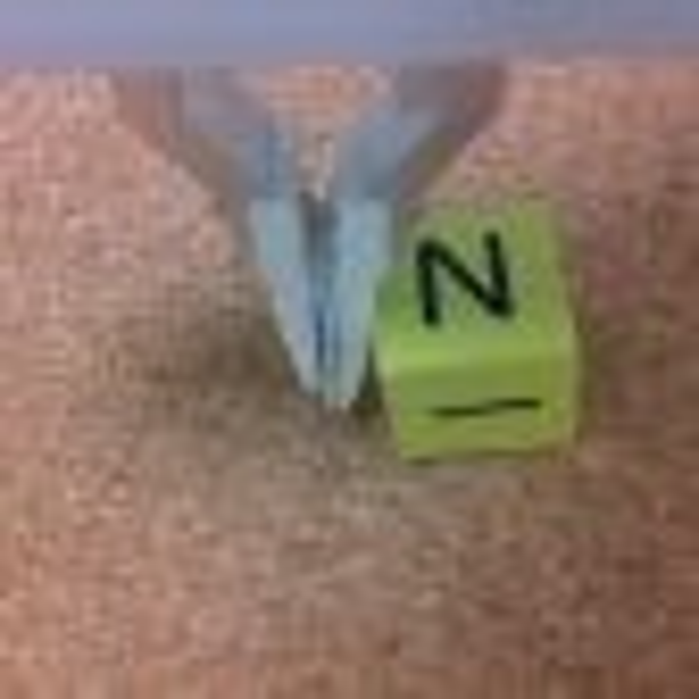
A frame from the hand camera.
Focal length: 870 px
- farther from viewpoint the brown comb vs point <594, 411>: can't see any brown comb
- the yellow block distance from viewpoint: 220mm
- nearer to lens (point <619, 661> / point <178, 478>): point <619, 661>
